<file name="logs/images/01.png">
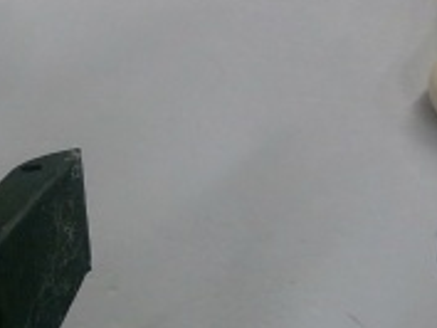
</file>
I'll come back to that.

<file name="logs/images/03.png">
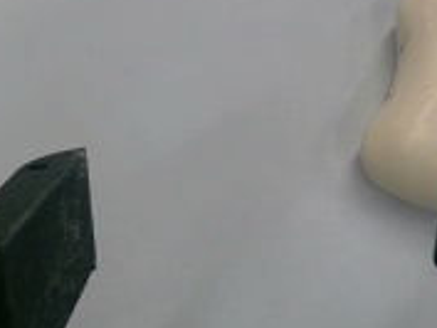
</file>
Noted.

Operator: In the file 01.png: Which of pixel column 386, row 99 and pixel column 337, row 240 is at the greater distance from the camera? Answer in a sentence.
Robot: The more distant is pixel column 386, row 99.
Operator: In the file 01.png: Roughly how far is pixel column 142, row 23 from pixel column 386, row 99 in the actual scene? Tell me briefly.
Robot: About 0.099 m.
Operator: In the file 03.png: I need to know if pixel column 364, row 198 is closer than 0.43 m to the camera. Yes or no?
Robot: Yes
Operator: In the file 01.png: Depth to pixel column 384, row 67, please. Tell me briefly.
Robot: About 0.216 m from the camera.
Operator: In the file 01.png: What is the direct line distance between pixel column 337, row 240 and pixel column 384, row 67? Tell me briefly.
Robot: Somewhere around 0.080 m.
